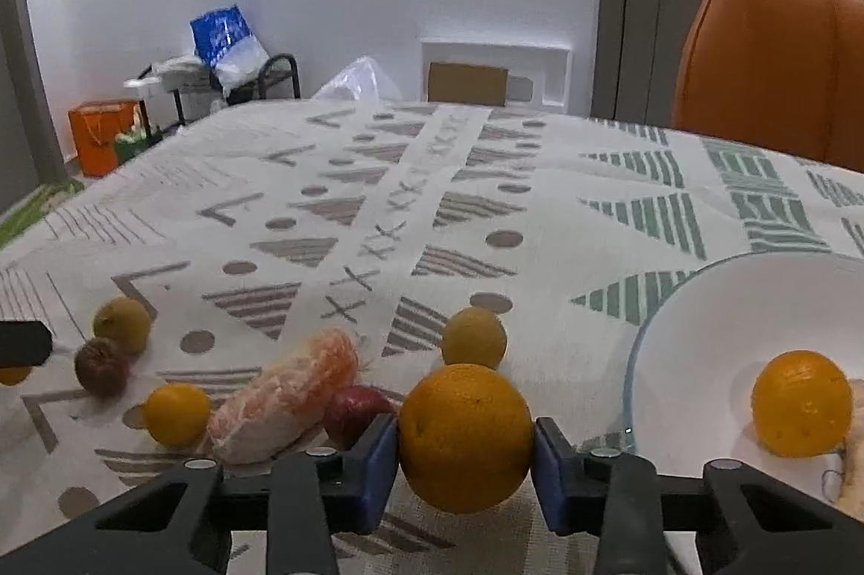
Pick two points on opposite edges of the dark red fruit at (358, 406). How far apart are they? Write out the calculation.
True size ≈ 2.3 cm
Edges: (327, 433), (379, 390)
Size in pixels = √((379 - 327)² + (433 - 390)²) = 67 px
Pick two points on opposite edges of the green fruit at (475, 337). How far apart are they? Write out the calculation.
True size ≈ 2.4 cm
Edges: (443, 334), (506, 340)
Size in pixels = √((506 - 443)² + (340 - 334)²) = 63 px
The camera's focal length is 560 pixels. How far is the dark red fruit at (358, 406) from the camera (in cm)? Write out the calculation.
Distance from the camera = focal length × true size / size in pixels = 560 × 2.3 / 67 = 19.2 cm
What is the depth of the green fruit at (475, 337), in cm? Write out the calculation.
Distance from the camera = focal length × true size / size in pixels = 560 × 2.4 / 63 = 21.3 cm
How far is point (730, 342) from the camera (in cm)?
19.6
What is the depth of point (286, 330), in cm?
23.5
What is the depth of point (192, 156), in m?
0.41
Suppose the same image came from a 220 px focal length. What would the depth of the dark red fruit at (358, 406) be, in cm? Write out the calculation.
Distance from the camera = focal length × true size / size in pixels = 220 × 2.3 / 67 = 7.6 cm
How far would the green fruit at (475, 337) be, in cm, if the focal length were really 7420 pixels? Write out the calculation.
Distance from the camera = focal length × true size / size in pixels = 7420 × 2.4 / 63 = 282.7 cm
